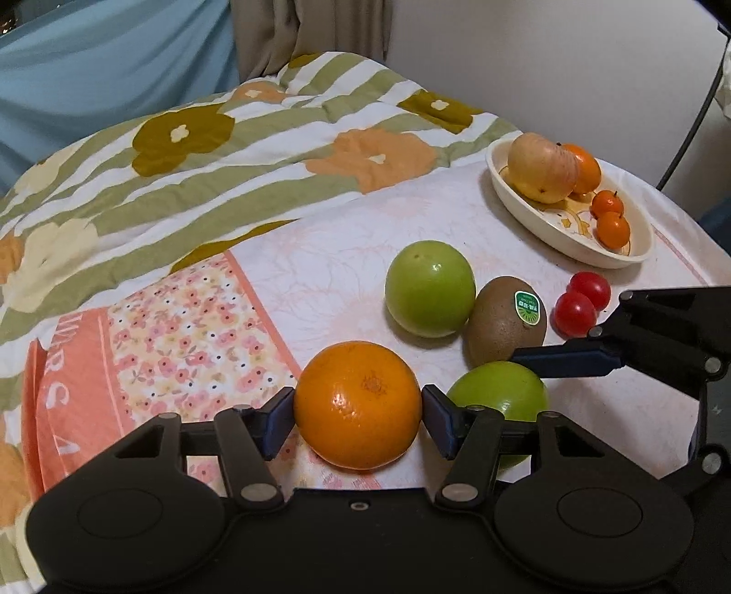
Can the hand, opened 14 centimetres, get around the orange near (356,396)? True or false?
Answer: True.
Measure how far the plate near (552,225) and the orange near (356,396) are from each other. I need it in cm.
Answer: 20.0 centimetres.
